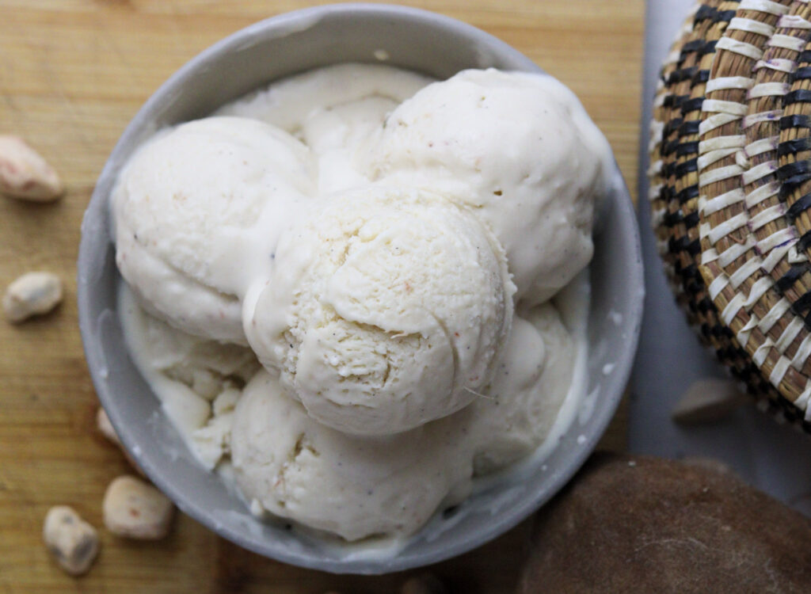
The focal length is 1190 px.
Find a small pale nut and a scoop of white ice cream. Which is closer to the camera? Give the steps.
Small pale nut: pixel (707, 401), depth ~ 30.9 cm
Scoop of white ice cream: pixel (383, 310), depth ~ 22.9 cm
Depths: 22.9 < 30.9
Answer: scoop of white ice cream
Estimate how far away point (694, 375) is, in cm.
32.2
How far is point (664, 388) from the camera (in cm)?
32.2
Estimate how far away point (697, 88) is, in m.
0.253
